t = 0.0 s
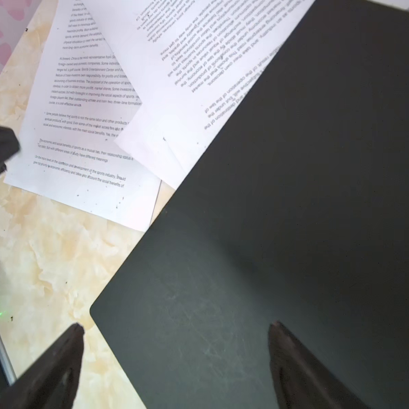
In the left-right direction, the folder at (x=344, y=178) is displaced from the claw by 0.109 m right.
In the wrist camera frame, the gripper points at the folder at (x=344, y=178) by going up.
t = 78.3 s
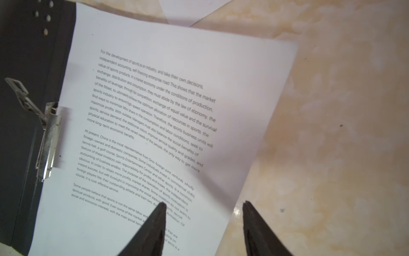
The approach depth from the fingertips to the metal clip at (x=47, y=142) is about 0.068 m.
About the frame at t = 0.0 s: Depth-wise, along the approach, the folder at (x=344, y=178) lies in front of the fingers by 0.073 m.
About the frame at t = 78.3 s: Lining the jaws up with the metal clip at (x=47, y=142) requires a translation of 0.162 m left and 0.008 m up.
